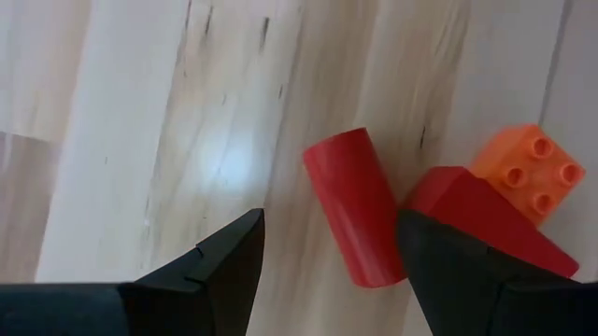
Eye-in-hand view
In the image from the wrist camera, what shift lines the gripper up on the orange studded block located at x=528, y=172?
right: 84 millimeters, then up: 12 millimeters

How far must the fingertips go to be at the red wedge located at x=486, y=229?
61 millimeters

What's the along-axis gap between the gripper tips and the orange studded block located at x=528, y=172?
21 millimeters

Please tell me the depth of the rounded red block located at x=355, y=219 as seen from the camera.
117 millimeters

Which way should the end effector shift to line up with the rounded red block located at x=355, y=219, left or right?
right

